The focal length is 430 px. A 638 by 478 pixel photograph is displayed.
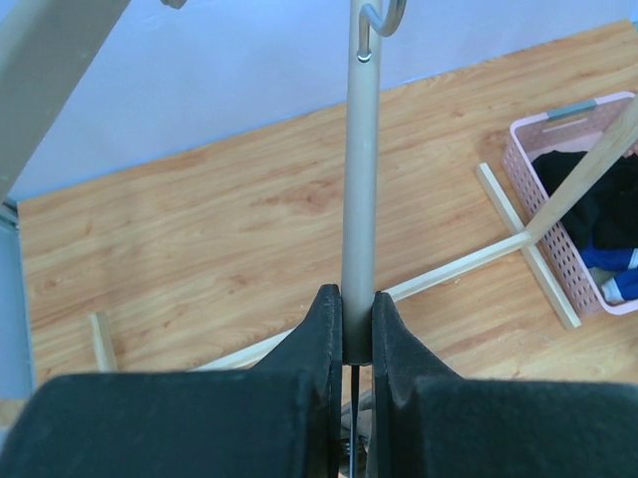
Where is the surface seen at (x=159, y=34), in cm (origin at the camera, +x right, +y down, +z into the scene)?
(-18.3, -23.8, 52.0)

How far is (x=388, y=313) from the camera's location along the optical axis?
11.7 cm

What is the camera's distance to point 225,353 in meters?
0.590

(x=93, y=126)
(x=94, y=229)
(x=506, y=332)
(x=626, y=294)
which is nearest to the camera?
(x=626, y=294)

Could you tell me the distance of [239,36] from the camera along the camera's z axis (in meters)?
0.553

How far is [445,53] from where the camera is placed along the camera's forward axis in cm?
68.7

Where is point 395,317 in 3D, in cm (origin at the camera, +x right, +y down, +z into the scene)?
(2.1, 2.1, 11.3)

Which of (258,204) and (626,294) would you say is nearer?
(626,294)

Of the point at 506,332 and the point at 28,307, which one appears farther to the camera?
the point at 28,307

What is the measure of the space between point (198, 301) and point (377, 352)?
1.842 ft

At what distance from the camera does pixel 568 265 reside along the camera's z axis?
536mm

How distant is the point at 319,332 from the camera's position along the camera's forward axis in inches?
4.01

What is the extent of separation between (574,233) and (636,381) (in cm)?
21.5

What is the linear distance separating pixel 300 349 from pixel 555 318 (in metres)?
0.580

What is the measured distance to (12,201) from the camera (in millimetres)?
699

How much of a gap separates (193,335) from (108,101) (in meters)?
0.326

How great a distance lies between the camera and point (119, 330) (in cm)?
61.5

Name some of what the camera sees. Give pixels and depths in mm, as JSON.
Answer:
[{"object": "pink perforated plastic basket", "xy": [576, 270], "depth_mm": 520}, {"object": "grey round metal rail", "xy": [361, 199], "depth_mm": 129}]
